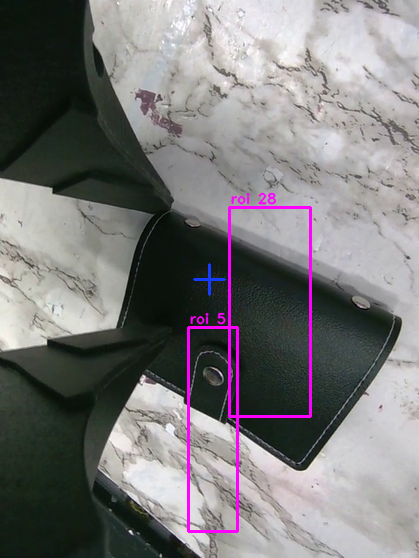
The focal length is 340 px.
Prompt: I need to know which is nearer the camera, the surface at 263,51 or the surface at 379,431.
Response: The surface at 263,51.

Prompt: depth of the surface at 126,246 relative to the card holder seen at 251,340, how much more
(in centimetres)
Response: 3.1 cm.

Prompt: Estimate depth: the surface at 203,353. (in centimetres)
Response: 14.1 cm.

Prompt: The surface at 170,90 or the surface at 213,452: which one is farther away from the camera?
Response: The surface at 213,452.

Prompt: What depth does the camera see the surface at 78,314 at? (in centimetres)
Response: 19.1 cm.

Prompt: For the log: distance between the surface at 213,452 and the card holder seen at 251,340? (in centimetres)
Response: 9.1 cm.

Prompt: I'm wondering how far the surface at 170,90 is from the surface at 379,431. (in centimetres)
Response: 17.3 cm.

